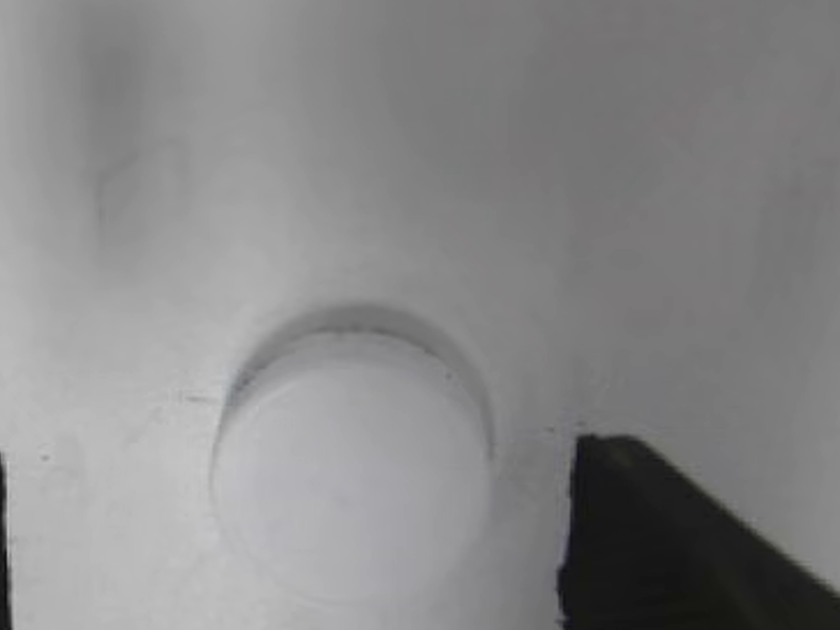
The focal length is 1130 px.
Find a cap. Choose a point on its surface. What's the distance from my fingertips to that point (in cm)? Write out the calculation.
Where the fingertips would meet: at (289, 526), depth ≈ 12.1 cm
Cap: at (354, 453), depth ≈ 16.3 cm
Forward = object depth - fingertip depth = 16.3 - 12.1 = 4.2 cm
Right of the fingertips ≈ 0.9 cm
Down from the fingertips ≈ -0.2 cm
Total distance = √(forward² + right² + down²) = √(4.2² + 0.9² + (-0.2)²) = 4.3 cm
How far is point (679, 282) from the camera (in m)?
0.154
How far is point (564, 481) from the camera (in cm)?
16.6
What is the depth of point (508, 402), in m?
0.163
